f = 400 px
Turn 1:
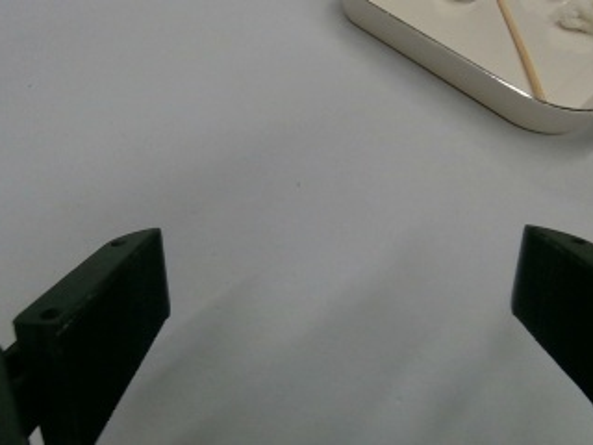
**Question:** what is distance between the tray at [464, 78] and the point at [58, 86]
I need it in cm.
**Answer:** 17.7 centimetres

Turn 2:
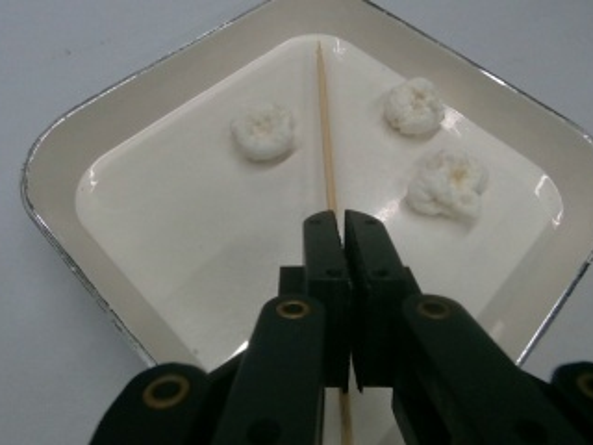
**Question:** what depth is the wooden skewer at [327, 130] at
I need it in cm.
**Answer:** 15.5 centimetres

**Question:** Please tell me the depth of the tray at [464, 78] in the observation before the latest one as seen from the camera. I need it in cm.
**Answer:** 17.5 centimetres

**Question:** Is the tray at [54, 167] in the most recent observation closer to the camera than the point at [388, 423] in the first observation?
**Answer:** No

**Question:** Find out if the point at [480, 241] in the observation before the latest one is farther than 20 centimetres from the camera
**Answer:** No

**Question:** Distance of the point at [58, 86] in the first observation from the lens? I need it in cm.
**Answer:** 17.4 centimetres

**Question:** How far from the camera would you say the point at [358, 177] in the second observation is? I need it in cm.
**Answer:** 14.5 centimetres

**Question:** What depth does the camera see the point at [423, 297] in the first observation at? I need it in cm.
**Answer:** 12.8 centimetres

